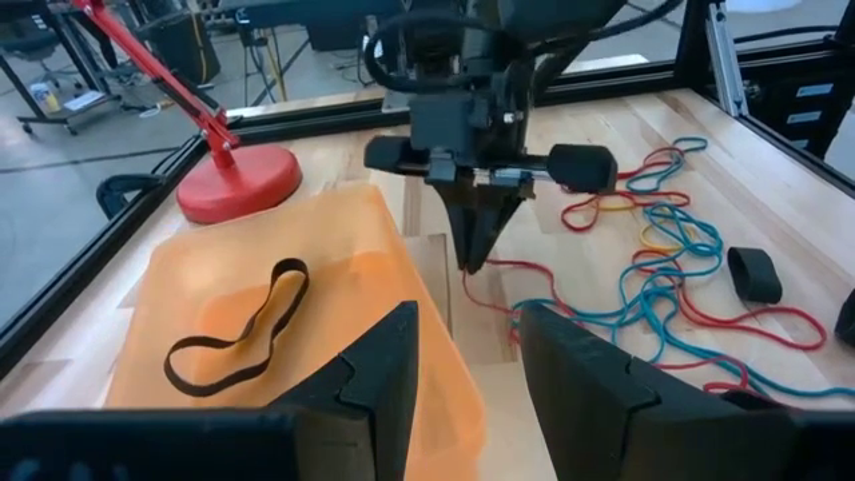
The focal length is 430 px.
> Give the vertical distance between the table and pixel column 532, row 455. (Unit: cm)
~0.0 cm
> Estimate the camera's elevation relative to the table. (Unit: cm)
~25.3 cm
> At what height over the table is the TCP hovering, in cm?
~16.9 cm
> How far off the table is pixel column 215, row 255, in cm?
~1.8 cm
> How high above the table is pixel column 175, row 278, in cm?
~2.3 cm
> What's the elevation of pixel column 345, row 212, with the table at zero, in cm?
~2.9 cm
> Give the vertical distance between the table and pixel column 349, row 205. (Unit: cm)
~3.6 cm
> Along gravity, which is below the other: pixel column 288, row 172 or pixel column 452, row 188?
Pixel column 288, row 172
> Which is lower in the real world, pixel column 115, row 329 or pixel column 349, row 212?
Pixel column 115, row 329
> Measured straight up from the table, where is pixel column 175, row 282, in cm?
~2.1 cm
